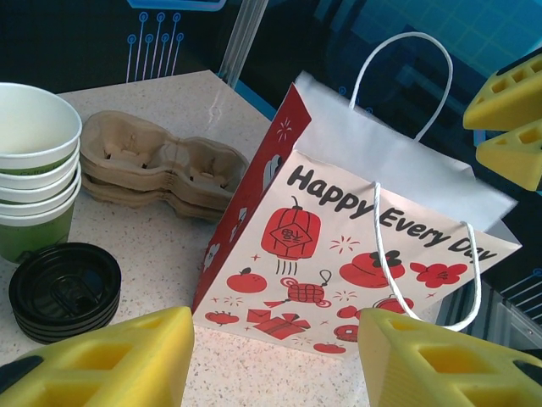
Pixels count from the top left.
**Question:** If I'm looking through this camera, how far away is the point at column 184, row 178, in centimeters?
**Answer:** Close to 40.1 centimeters.

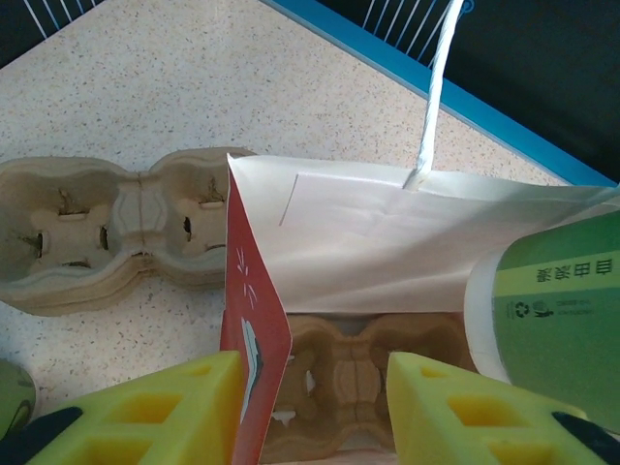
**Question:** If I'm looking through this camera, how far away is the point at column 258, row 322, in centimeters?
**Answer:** Close to 10.8 centimeters.

